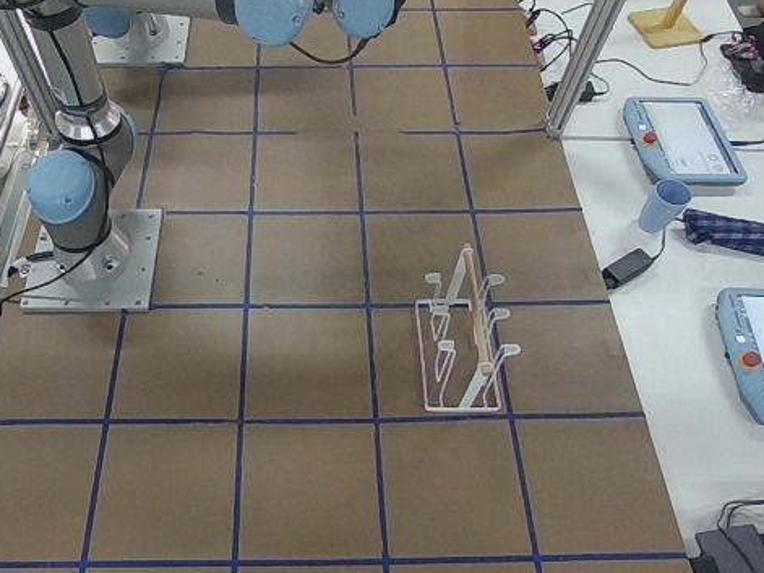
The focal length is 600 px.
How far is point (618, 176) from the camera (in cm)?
145.0
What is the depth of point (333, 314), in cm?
117.9
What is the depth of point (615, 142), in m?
1.51
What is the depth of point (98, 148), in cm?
107.3
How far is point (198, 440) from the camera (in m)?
1.05
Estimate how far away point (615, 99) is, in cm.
158.4
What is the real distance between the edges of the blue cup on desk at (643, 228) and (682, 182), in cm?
12.7
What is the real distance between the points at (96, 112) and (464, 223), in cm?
75.8
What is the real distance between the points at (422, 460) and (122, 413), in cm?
53.7
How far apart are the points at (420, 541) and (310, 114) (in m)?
1.01
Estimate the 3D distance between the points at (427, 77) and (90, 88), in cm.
88.6
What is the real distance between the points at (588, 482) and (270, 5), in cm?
86.9
